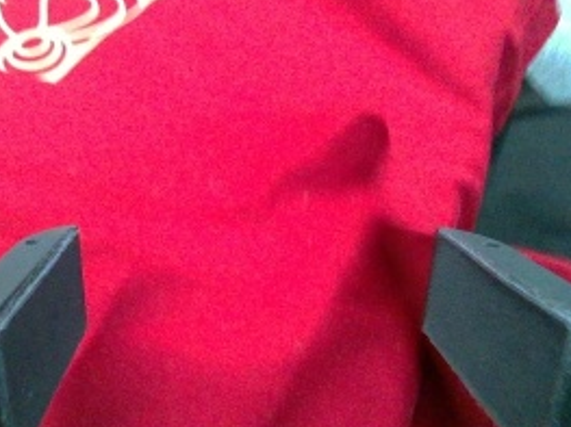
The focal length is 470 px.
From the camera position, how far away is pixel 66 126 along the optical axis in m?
0.138

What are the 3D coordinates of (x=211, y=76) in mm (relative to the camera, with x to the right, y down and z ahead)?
(-24, -45, 153)

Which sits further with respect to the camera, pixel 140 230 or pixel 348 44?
pixel 348 44

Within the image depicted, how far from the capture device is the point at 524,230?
149mm

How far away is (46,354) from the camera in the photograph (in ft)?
0.238

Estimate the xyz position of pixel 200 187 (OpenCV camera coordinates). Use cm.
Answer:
(-2.2, -0.7, 12.2)

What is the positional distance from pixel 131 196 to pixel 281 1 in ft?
0.303

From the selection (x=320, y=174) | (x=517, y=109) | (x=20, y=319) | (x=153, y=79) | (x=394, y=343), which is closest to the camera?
(x=20, y=319)

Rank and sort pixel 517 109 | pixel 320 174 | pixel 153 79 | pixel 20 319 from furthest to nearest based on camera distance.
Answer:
pixel 517 109 > pixel 153 79 > pixel 320 174 > pixel 20 319

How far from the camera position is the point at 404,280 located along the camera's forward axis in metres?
0.110

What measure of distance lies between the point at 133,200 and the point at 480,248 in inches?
3.20

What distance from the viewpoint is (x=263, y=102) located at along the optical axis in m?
0.146

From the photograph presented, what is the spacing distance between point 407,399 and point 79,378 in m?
0.065

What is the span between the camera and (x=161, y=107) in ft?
0.477

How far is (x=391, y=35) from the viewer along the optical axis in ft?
0.527

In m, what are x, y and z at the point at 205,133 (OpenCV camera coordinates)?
(-0.025, -0.024, 0.141)

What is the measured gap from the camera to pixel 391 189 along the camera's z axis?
12.2cm

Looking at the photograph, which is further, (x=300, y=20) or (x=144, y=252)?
(x=300, y=20)

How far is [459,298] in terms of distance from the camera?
0.091 meters

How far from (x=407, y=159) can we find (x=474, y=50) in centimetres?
5.0

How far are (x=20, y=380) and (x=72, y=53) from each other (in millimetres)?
123

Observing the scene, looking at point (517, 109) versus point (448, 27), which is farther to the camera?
point (517, 109)

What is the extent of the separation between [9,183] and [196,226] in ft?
0.173
